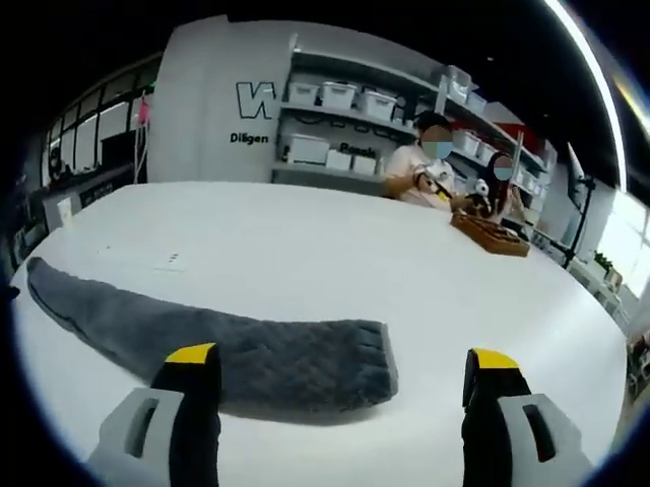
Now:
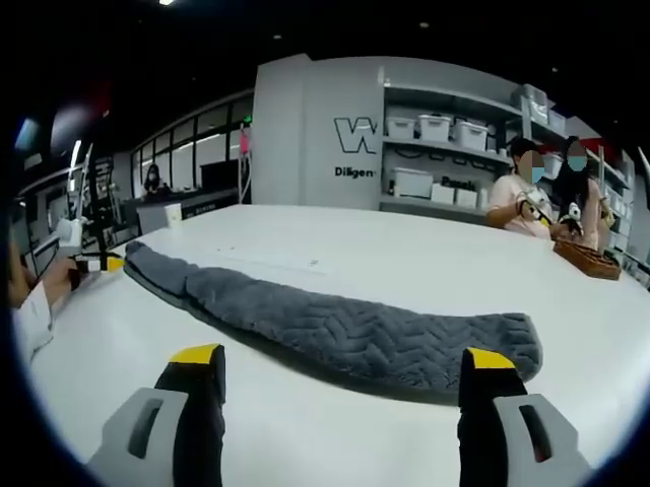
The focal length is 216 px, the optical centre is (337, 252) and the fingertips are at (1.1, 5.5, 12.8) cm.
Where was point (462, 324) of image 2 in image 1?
[305, 334]
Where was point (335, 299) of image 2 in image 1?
[177, 309]
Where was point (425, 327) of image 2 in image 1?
[260, 338]
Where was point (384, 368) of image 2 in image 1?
[218, 389]
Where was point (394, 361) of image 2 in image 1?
[225, 382]
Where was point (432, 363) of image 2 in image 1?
[263, 383]
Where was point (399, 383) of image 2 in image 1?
[239, 404]
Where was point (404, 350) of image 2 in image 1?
[235, 368]
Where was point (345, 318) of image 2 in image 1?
[182, 333]
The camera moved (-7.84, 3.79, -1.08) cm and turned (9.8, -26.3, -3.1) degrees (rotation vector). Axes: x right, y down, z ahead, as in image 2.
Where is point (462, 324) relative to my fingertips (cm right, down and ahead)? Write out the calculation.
In image 1: (305, 334)
Lens distortion: too large to triangulate
Estimated depth ≈ 18.8 cm
Right of the camera ≈ 13.0 cm
Down from the camera ≈ 7.5 cm
Offset = (right, down, depth) - fingertips = (13.0, 7.5, 18.8) - (1.1, 5.5, 12.8) = (11.9, 2.0, 6.0) cm
Would closing now pinch that exact spot? no
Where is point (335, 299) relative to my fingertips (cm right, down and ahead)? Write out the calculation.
In image 1: (177, 309)
Lens distortion: too large to triangulate
Estimated depth ≈ 23.5 cm
Right of the camera = (x - centre x) * depth / focal length = (335 - 337) * 23.5 / 216 = -0.2 cm
Down from the camera = (y - centre y) * depth / focal length = (299 - 252) * 23.5 / 216 = 5.1 cm
Offset = (right, down, depth) - fingertips = (-0.2, 5.1, 23.5) - (1.1, 5.5, 12.8) = (-1.3, -0.4, 10.7) cm
Would closing now pinch that exact spot? no
